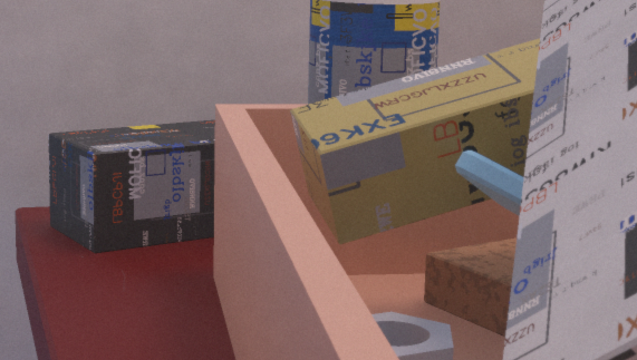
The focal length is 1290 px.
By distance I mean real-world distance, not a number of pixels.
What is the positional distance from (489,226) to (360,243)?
0.056 metres

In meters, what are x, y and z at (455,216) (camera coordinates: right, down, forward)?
(0.059, 0.016, 0.554)

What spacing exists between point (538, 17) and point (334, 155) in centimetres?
35.1

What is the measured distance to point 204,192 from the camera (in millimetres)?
608

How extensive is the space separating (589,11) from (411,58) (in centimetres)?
25.6

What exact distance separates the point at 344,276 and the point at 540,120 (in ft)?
0.194

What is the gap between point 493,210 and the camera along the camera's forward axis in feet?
1.823

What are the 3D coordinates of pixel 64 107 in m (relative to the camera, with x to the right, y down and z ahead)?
(-0.136, -0.039, 0.687)

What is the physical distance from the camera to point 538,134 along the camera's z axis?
301 mm

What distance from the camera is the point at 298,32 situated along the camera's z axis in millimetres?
715

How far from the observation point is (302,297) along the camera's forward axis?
296mm

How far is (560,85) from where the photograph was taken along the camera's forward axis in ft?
1.015

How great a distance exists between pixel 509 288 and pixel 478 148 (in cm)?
5.8

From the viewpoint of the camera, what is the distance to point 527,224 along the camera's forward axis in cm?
27.6

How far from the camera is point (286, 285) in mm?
324

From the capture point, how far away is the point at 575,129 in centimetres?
28.8

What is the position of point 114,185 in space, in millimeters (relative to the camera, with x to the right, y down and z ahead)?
(-92, 3, 582)
